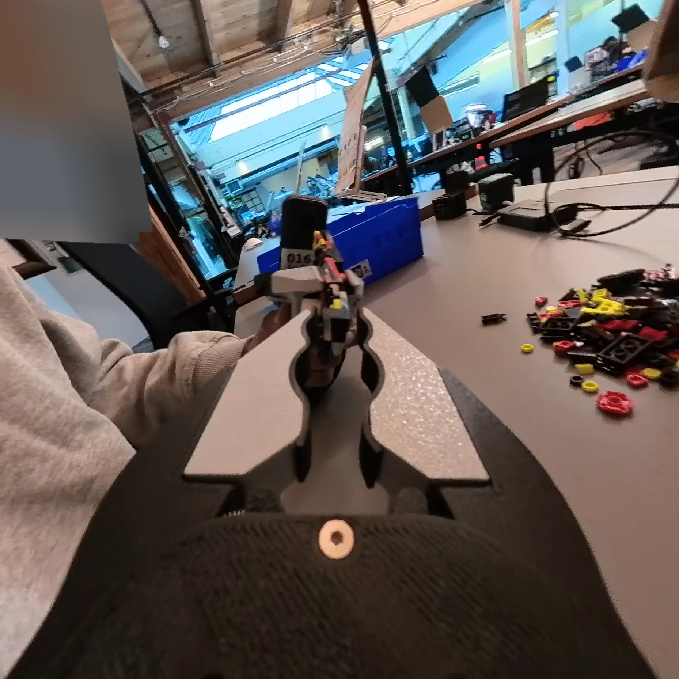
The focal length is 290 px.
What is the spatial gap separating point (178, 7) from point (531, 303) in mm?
5687

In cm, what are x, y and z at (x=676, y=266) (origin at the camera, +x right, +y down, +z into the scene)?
(30.1, -6.6, 26.1)

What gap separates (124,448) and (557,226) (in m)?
0.551

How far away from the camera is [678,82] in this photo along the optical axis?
9.95 inches

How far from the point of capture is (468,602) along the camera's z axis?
1.72 inches

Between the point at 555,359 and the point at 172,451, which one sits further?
the point at 555,359

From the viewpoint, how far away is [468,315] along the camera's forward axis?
32.2cm

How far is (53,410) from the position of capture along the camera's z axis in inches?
7.81

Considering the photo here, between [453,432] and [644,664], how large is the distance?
41 millimetres

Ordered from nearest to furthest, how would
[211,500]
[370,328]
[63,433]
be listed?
[211,500] → [370,328] → [63,433]

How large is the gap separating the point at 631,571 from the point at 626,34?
16.541 feet

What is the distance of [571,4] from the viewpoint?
4.760 m

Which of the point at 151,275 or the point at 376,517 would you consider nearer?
the point at 376,517

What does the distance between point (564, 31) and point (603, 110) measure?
19.959 feet

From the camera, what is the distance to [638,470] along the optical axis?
0.146 metres

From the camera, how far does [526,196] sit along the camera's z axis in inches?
24.46

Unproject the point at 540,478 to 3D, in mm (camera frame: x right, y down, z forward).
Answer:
(43, 30, 64)

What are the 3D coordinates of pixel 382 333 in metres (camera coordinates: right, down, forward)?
(0.017, -0.003, 0.111)

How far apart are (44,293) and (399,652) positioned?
4708 mm

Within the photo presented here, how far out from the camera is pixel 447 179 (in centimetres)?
71.5

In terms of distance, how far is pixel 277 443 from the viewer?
0.231ft

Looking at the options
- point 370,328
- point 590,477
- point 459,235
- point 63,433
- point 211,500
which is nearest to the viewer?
point 211,500

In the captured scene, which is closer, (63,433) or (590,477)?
(590,477)
